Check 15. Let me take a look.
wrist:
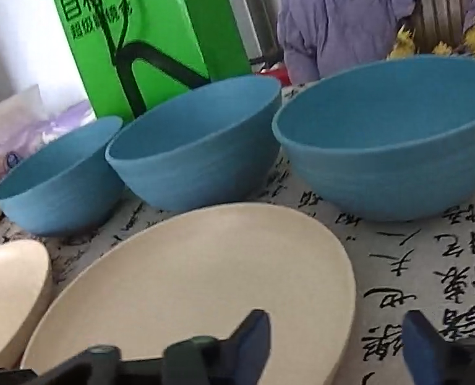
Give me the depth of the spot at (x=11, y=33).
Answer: ~324.9 centimetres
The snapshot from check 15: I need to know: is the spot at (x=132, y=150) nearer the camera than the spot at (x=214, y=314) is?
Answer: no
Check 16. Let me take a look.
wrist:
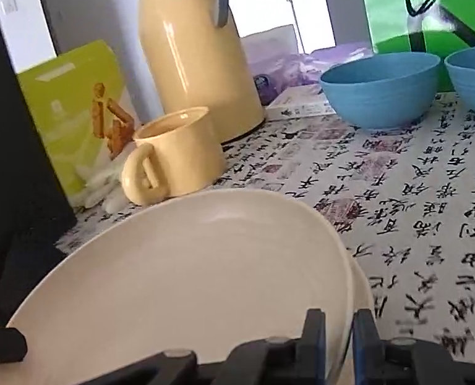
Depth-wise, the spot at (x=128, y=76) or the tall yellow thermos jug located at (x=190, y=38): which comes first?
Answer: the tall yellow thermos jug located at (x=190, y=38)
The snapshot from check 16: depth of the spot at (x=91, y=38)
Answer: ~402.0 centimetres
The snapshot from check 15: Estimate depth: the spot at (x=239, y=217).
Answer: ~29.5 centimetres
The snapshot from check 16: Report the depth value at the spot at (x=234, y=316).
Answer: ~21.4 centimetres
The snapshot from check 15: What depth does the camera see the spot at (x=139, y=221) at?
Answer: ~40.4 centimetres
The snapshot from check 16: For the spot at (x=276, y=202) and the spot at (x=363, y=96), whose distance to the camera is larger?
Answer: the spot at (x=363, y=96)
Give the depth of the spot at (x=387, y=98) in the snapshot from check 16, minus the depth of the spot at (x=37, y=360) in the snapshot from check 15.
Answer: 22.8 centimetres
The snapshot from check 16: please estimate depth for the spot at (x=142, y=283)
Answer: ~24.7 centimetres
